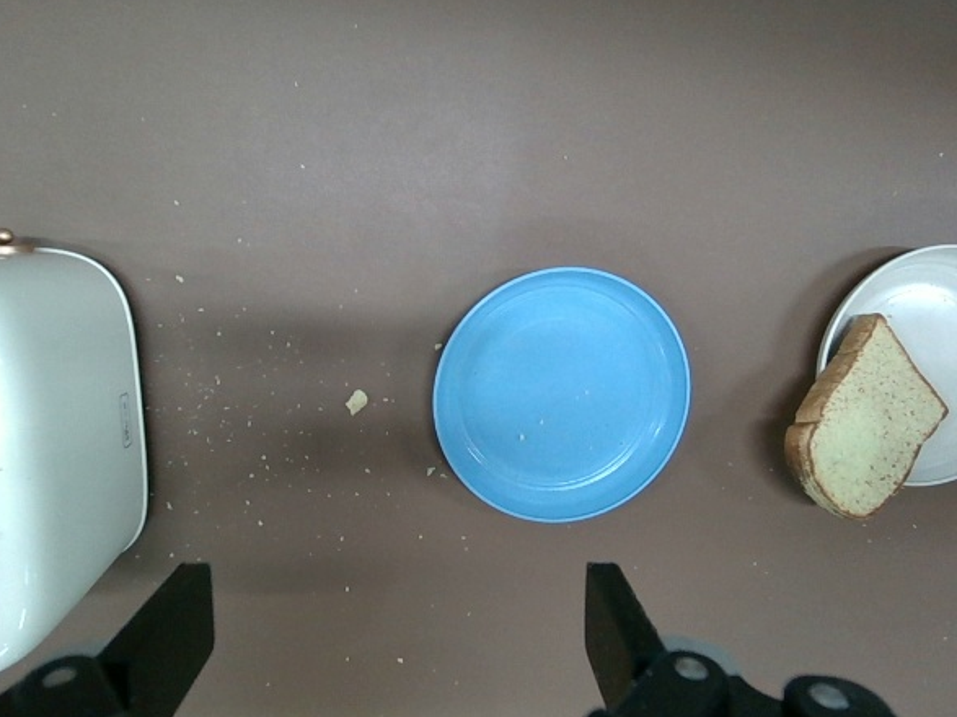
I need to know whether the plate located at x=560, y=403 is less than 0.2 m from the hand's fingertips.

Nope.

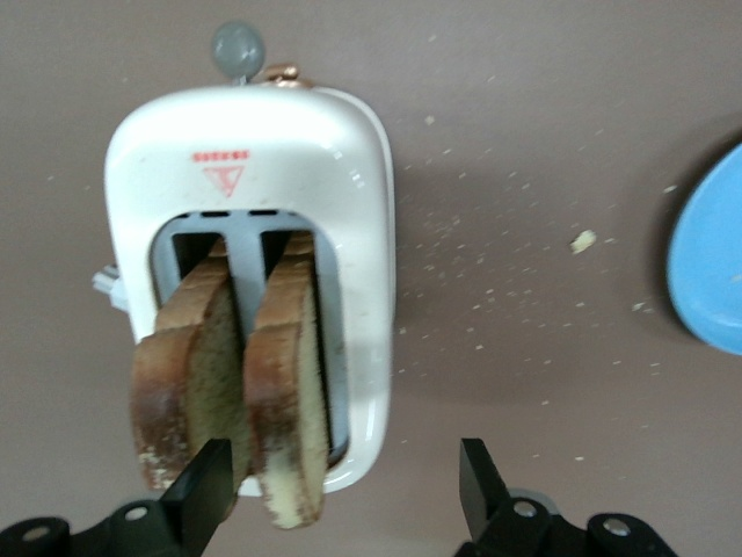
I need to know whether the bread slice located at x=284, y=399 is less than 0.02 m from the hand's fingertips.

Nope.

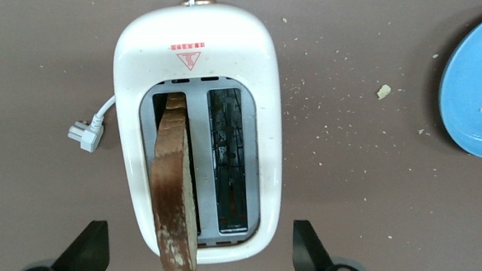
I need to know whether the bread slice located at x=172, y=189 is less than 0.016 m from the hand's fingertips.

Nope.

